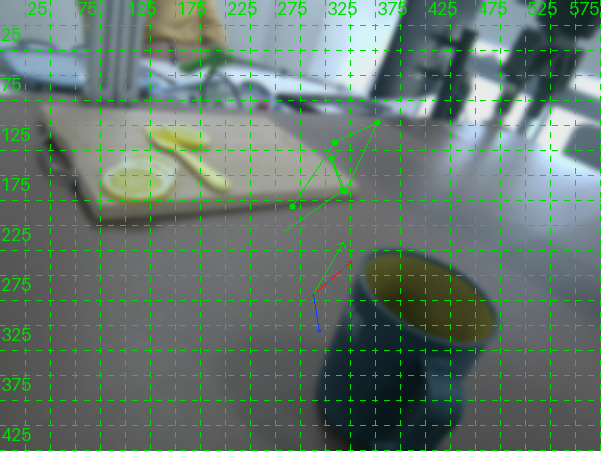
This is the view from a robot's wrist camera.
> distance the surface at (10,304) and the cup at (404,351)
24.5 cm
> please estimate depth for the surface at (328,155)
About 69.9 cm from the camera.
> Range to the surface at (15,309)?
27.7 cm, roughly.
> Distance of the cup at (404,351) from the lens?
The depth is 21.5 cm.
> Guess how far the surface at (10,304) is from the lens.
Close to 27.9 cm.
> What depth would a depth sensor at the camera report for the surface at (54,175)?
About 42.7 cm.
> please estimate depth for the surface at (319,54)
247.1 cm, roughly.
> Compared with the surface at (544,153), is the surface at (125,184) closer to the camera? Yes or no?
yes
